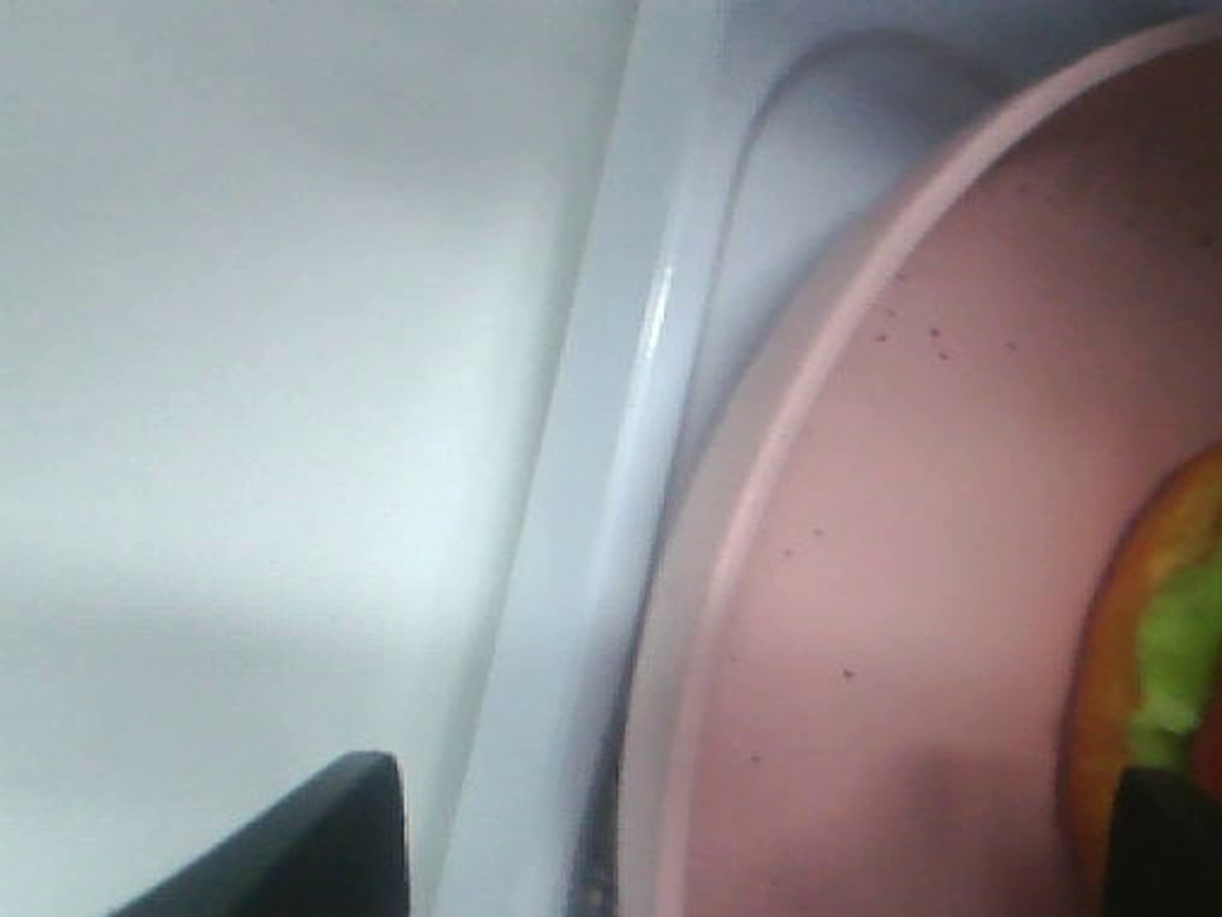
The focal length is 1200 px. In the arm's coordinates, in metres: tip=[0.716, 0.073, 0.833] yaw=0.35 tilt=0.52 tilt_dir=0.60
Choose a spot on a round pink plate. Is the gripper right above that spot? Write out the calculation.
Round pink plate: pixel (891, 602)
Going straight down, the gripper lands at: (619, 717)
Error right in the image ≈ 0.036 m
Error up in the image ≈ 0.012 m
Image right, in the arm's axes = (cos(yaw), sin(yaw)) = (cos(0.35), sin(0.35)) = (0.939, 0.343)
Image up, in the arm's axes = (-sin(yaw), cos(yaw)) = (-0.343, 0.939)
Move = error right * image right + error up * image up = 0.036 * (0.939, 0.343) + 0.012 * (-0.343, 0.939) = (0.030, 0.024) m
New position = tip + move = (0.716, 0.073) + (0.030, 0.024) = (0.746, 0.097) m
Length of the move = sqrt(0.030^2 + 0.024^2) = 0.038 m
Lined up (within 0.02 m)? 0.038 >= 0.02, so no
